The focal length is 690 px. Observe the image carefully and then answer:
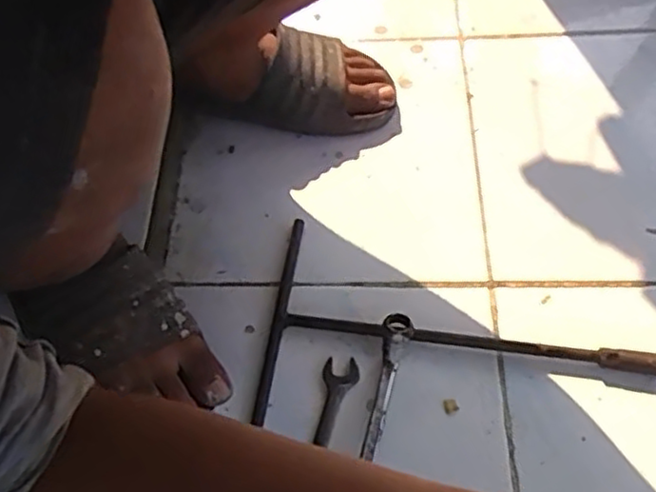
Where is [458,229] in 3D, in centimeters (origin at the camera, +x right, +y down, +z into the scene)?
(11.7, -1.5, 61.6)

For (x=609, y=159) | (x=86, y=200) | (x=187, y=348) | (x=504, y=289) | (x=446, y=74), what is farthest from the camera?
(x=446, y=74)

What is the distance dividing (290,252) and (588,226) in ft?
0.86

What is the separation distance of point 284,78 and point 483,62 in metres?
0.22

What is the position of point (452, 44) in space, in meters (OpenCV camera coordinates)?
(0.134, -0.217, 0.731)

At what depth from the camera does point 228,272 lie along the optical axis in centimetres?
60.7

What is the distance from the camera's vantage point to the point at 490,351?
1.804ft

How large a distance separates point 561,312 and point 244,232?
0.920 ft

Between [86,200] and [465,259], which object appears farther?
[465,259]

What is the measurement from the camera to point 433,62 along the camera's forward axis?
2.381 feet

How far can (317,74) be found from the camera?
64.3cm

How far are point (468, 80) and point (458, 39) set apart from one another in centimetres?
6.0

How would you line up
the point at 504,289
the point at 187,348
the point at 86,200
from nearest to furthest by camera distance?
the point at 86,200 → the point at 187,348 → the point at 504,289

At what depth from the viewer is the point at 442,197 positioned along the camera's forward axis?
63.5 cm

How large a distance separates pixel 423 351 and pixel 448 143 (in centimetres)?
22.1

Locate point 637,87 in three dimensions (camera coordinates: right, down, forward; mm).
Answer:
(308, -158, 681)

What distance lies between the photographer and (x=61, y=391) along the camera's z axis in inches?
11.22

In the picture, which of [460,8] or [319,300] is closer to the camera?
[319,300]

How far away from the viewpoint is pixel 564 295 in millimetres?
570

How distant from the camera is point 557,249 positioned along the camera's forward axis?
1.946 ft

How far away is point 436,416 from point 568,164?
10.69 inches

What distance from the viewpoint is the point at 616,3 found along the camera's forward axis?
0.78 meters

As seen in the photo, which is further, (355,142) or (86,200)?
(355,142)
